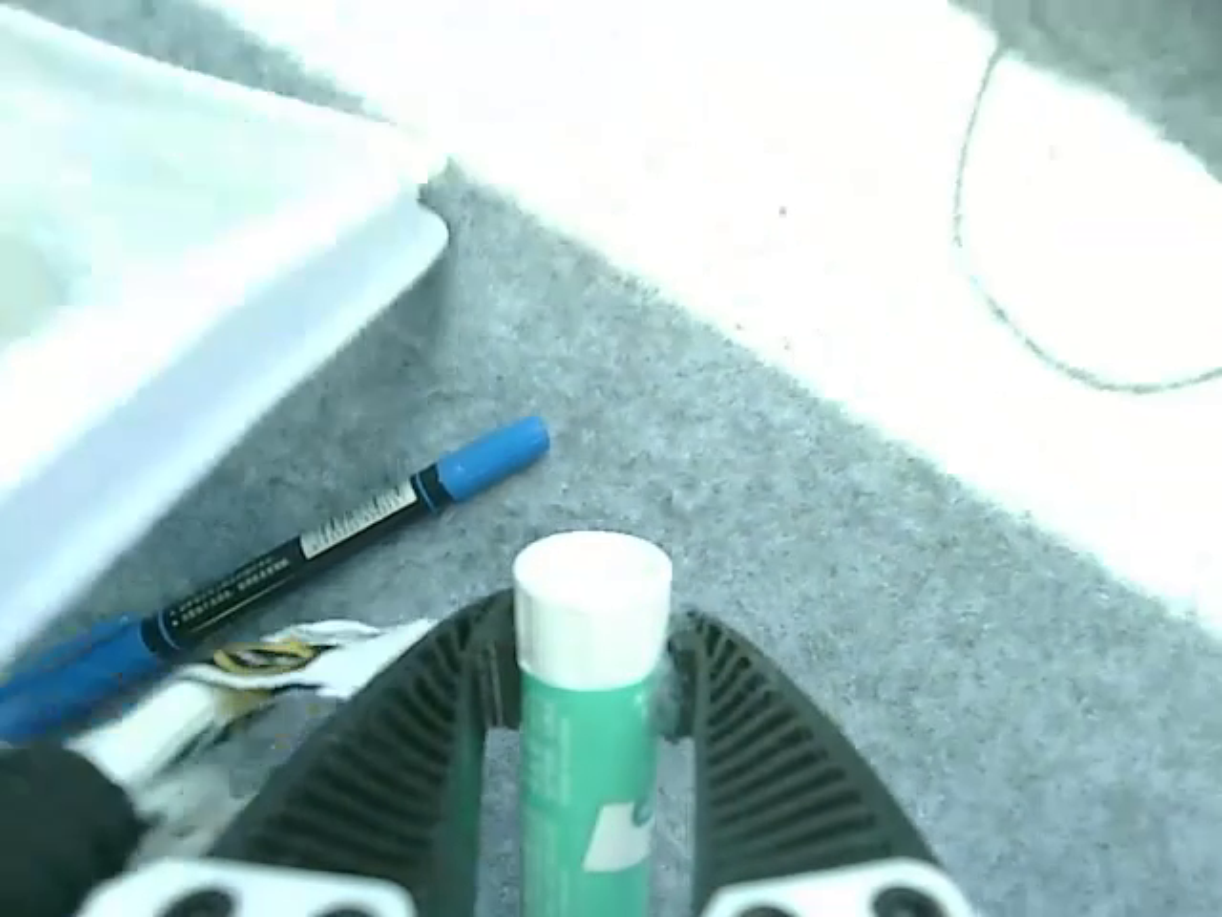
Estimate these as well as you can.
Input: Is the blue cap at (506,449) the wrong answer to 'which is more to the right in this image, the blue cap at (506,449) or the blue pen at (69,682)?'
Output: No.
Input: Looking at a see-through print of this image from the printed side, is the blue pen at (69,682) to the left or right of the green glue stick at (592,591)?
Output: Left.
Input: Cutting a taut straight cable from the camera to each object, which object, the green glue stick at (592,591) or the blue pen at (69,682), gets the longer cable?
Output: The blue pen.
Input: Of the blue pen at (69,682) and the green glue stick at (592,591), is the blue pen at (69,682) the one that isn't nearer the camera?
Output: Yes.
